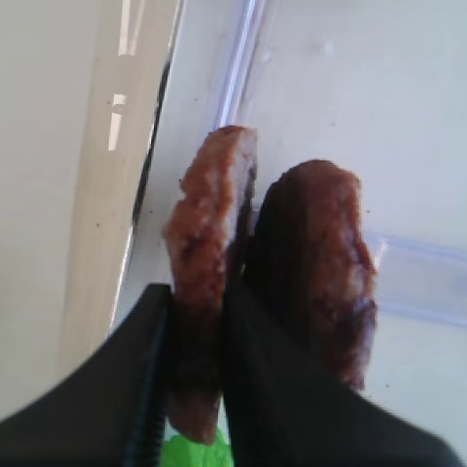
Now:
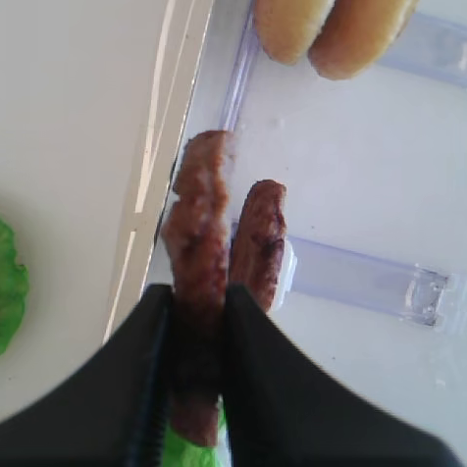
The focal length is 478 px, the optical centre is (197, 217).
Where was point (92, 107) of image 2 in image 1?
[9, 24]
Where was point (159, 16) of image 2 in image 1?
out of view
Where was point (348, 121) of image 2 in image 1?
[436, 42]
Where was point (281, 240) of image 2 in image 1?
[376, 302]
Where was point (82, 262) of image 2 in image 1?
[19, 276]
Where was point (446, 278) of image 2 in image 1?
out of view
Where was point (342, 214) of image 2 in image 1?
[414, 191]
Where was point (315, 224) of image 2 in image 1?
[372, 207]
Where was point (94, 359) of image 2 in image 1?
on the gripper
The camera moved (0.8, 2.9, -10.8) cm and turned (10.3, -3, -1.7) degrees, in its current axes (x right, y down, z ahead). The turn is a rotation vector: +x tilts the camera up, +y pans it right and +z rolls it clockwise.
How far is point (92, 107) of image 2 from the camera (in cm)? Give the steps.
In image 1: (9, 24)
Lens distortion: small
With the camera's turn undone = (9, 24) rotated by (-10.3, 3, 1.7) degrees = (51, 116)
Shift in x = 51 - 92 = -41 px
Pixels from centre = 51 - 197 = -146 px
Depth = (focal length * move right - pixels from centre * move ahead) / shift = (478 * 0.8 - (-146) * (-10.8)) / (-41) = (382.4 - 1576.8) / (-41) = -1194.4 / (-41) = 29.1 cm
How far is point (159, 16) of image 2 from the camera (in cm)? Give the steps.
In image 1: out of view, so can't triangulate
Depth by eye ~ 28.3 cm
